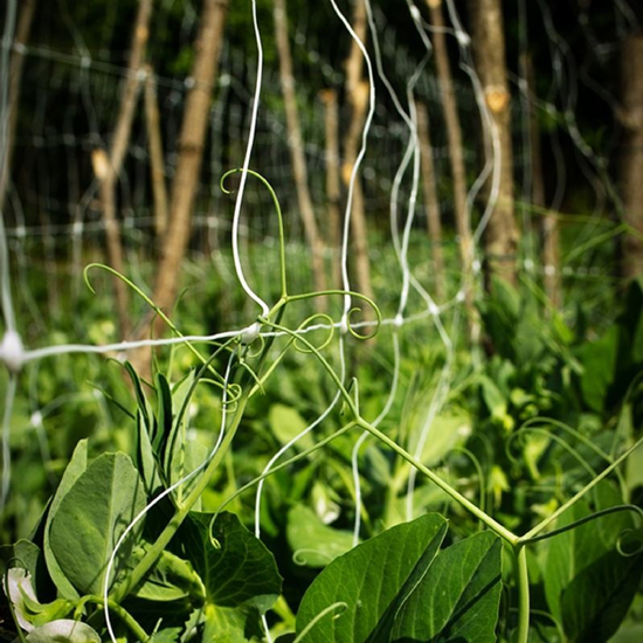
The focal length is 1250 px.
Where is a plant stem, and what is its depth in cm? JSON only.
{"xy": [180, 512], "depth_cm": 48.2}
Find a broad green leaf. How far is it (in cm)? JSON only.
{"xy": [59, 496], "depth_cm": 48.8}
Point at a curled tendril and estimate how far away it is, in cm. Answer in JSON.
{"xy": [146, 301], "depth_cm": 50.6}
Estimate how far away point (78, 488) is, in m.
0.480
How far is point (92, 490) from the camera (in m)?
0.480
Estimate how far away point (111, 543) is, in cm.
48.2
